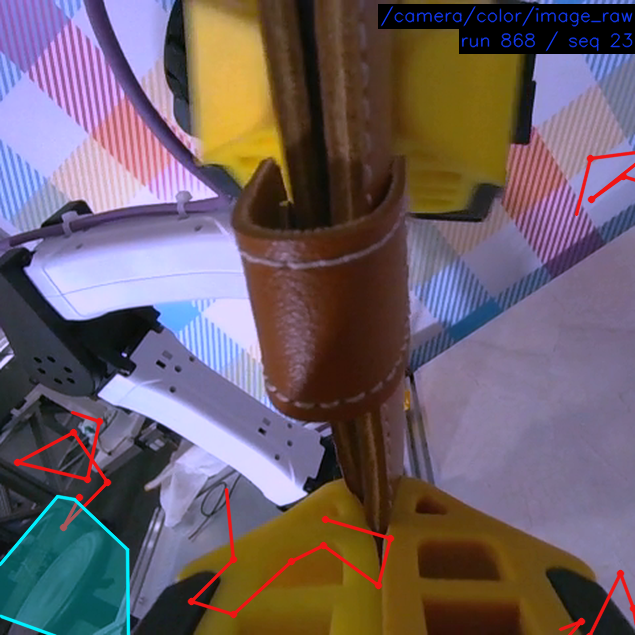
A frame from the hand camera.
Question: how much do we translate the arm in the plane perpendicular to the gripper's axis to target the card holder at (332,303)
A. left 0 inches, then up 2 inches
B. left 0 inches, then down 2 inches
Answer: A

